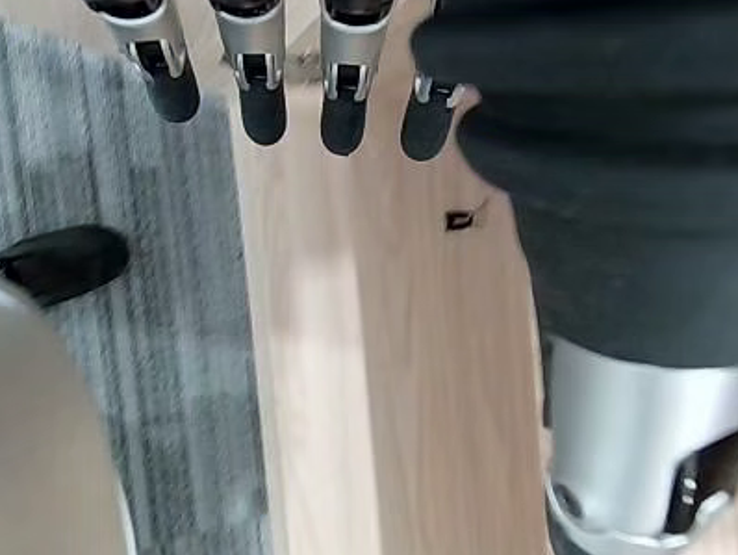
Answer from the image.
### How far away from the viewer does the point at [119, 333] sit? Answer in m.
about 0.568 m

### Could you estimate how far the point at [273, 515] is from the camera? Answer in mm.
about 633 mm

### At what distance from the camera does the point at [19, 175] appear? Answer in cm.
about 52.1 cm

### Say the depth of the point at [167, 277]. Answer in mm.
about 590 mm

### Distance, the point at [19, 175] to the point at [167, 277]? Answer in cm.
about 17.1 cm

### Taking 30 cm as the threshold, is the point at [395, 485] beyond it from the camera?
yes

